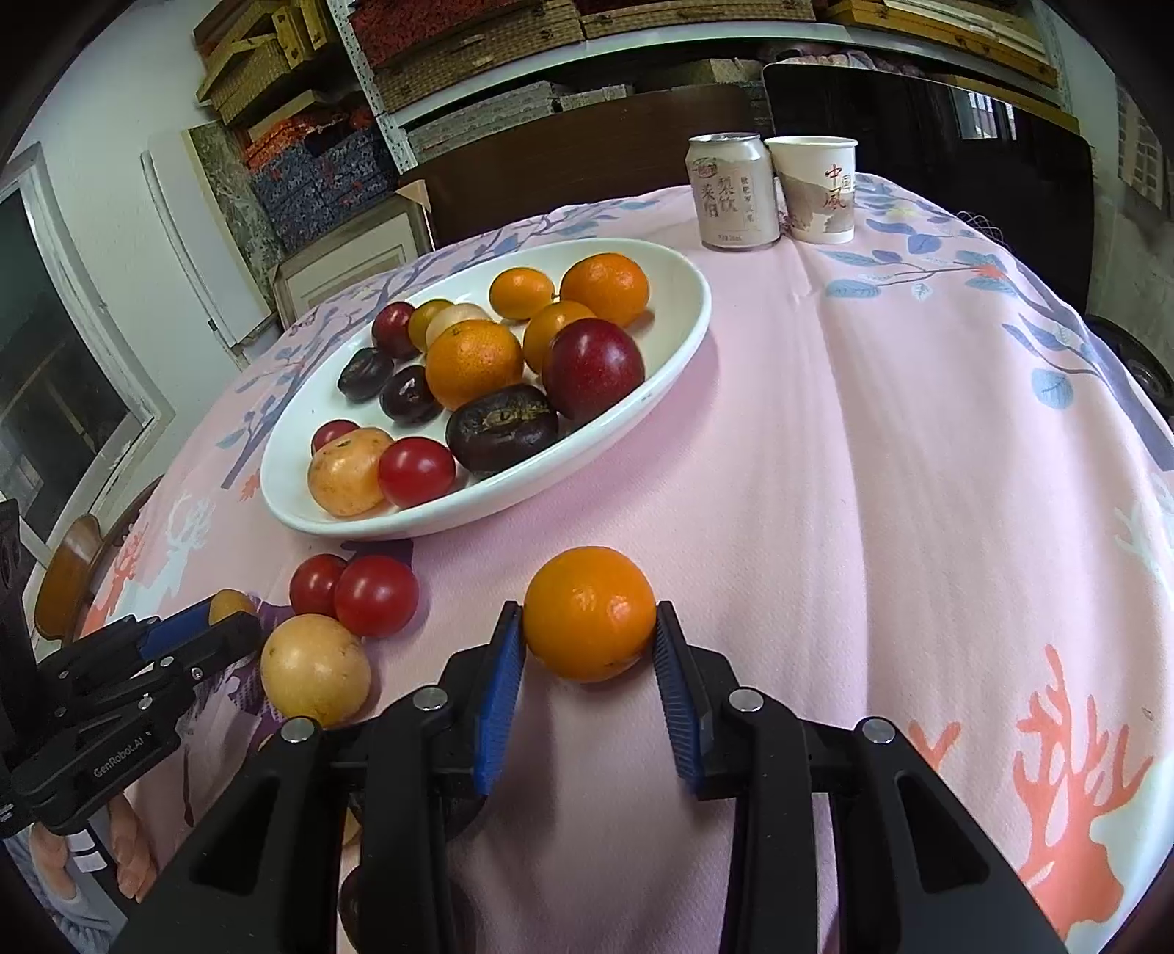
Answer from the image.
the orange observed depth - 4 inches
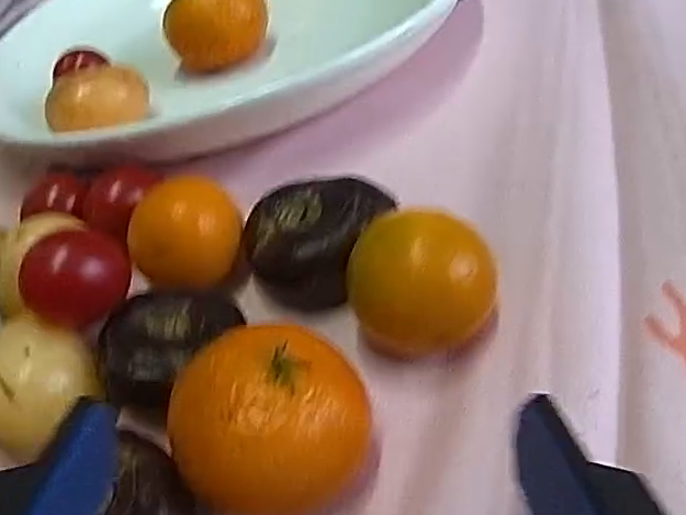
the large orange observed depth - 5 inches
